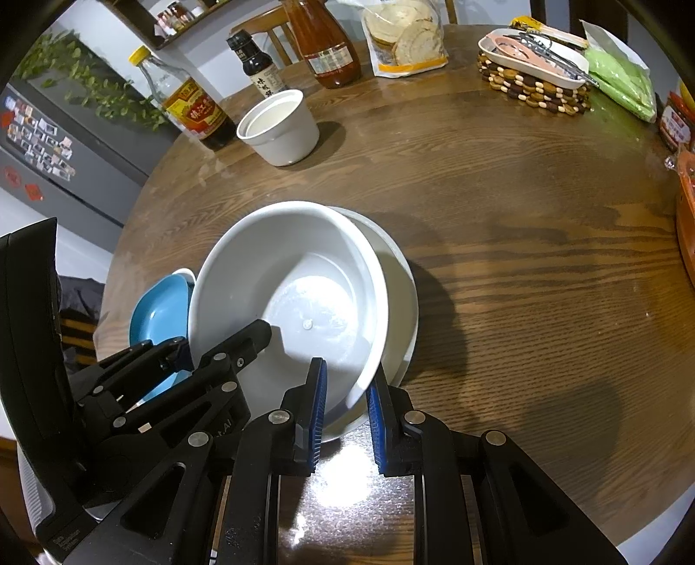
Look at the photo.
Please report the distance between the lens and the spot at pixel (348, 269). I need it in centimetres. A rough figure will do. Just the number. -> 14
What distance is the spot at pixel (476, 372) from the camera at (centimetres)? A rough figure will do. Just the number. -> 15
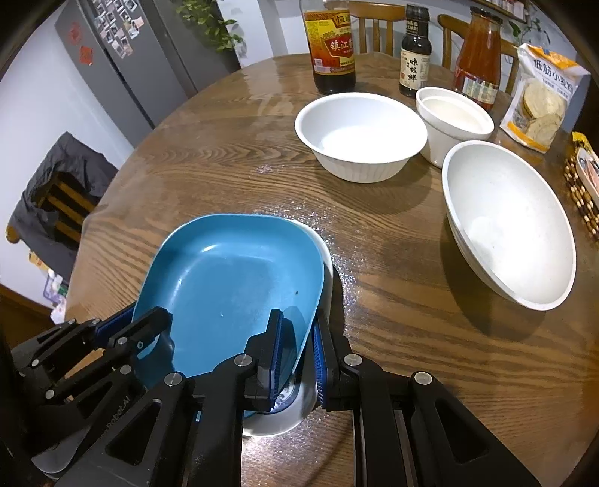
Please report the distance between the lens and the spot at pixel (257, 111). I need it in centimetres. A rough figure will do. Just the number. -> 29
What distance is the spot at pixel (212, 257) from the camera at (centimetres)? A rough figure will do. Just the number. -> 16
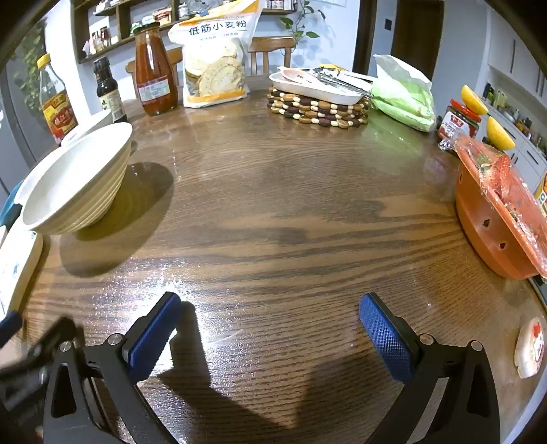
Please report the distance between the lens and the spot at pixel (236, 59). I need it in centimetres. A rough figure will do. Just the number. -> 25
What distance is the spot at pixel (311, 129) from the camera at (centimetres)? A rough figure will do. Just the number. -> 24
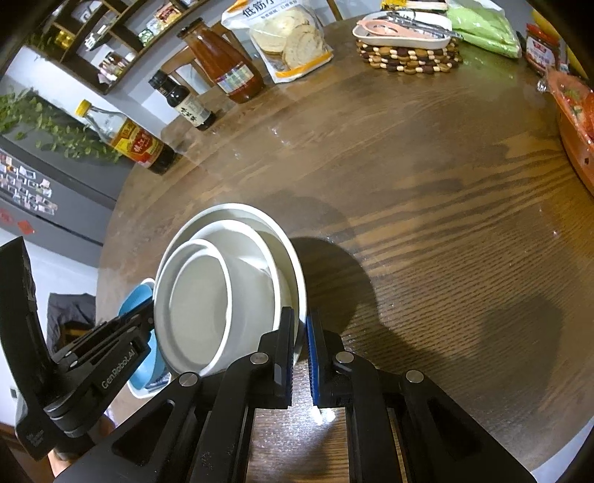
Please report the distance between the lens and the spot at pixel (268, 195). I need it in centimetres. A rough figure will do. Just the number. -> 23
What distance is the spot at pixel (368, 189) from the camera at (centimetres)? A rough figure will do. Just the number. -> 19
